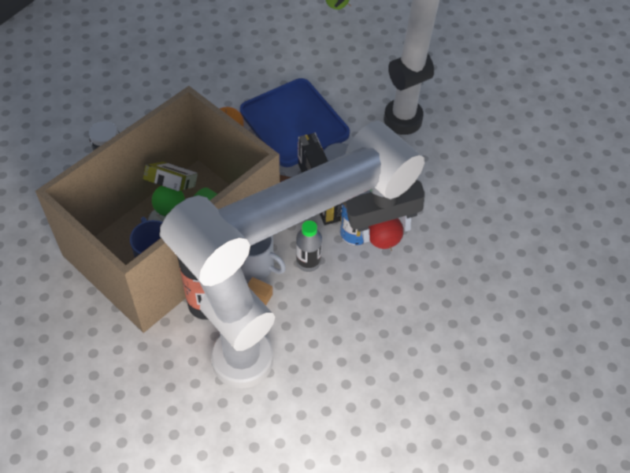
(1) Please tell me the depth of the box at (170,176) as seen from the camera. Use cm.
Solution: 165 cm
(2) So how far is the box at (170,176) from the surface at (266,301), in cm?
Solution: 32 cm
(3) From this vantage point, how far off is the ball at (166,199), in cm?
Solution: 166 cm
(4) Depth ordering question: the surface at (266,301) in front of the tray at (293,119) relative to the camera?
Solution: Yes
(5) what is distance of the bottle at (309,247) to the camera
Use cm.
Solution: 163 cm
(6) I'd like the distance from the camera to the surface at (277,269). Use cm.
Solution: 167 cm
